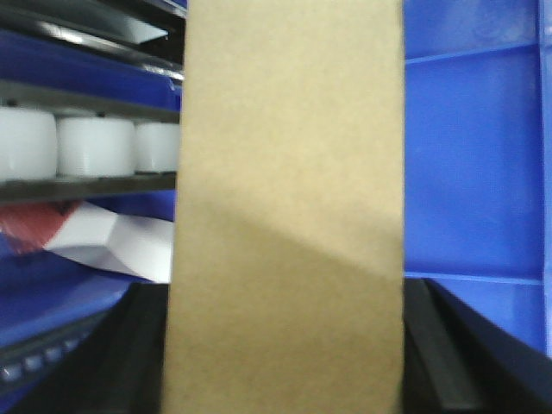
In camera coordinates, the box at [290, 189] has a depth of 8.4 cm.
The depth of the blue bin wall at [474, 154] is 25.3 cm.
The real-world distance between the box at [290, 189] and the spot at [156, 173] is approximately 13.2 cm.
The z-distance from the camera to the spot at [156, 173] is 20.2 cm.
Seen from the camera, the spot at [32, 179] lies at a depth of 15.2 cm.
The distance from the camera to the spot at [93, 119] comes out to 17.4 cm.
